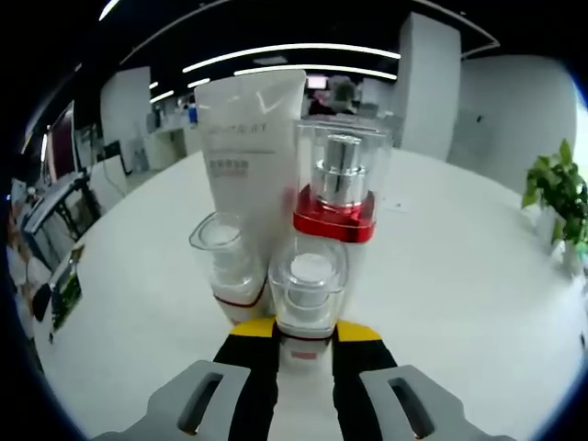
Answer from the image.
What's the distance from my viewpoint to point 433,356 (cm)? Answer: 13.0 cm.
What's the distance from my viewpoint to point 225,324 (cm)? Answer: 16.0 cm.
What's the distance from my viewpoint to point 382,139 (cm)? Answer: 6.4 cm.
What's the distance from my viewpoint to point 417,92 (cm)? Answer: 165.2 cm.
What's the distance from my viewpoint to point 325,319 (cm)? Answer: 8.0 cm.
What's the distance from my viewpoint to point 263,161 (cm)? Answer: 7.9 cm.
